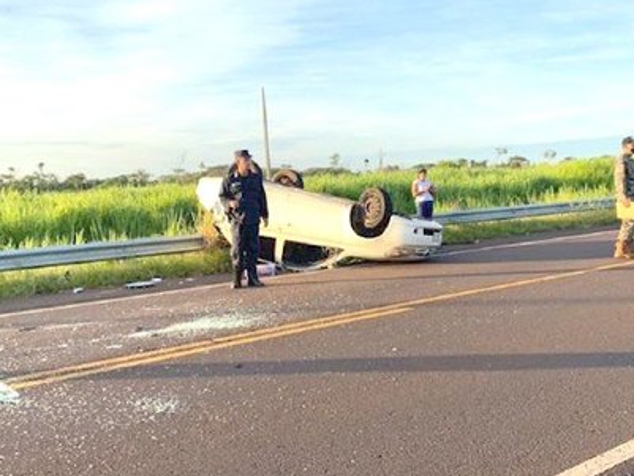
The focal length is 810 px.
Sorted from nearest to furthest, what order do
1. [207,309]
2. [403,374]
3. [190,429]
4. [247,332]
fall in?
[190,429] → [403,374] → [247,332] → [207,309]

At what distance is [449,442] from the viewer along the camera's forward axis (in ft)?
14.4

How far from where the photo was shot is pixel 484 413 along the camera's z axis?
481 centimetres

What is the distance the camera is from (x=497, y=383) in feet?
17.7

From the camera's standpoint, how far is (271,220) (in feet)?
38.7

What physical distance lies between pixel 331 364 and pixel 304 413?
109cm

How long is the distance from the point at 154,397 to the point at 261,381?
0.74 meters

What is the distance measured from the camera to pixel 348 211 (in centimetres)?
1135

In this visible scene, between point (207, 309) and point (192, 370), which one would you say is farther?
point (207, 309)

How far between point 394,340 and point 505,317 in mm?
1381

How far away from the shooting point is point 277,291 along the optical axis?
9.55 metres

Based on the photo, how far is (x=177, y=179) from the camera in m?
26.7

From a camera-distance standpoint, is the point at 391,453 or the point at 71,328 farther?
the point at 71,328

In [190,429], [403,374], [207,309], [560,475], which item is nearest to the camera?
[560,475]

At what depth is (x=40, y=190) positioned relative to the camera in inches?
934

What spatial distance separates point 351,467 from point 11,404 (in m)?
2.46

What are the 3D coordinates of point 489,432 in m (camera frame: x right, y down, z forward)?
(0.97, 1.09, 4.51)

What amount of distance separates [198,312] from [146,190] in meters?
12.9

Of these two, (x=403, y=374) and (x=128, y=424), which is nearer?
(x=128, y=424)

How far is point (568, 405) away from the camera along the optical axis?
4.90m

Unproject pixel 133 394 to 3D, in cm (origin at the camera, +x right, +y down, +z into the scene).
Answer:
(-121, 104, 542)

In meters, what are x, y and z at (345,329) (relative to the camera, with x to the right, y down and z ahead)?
(0.25, 0.81, 7.15)

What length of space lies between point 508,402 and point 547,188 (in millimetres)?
26158
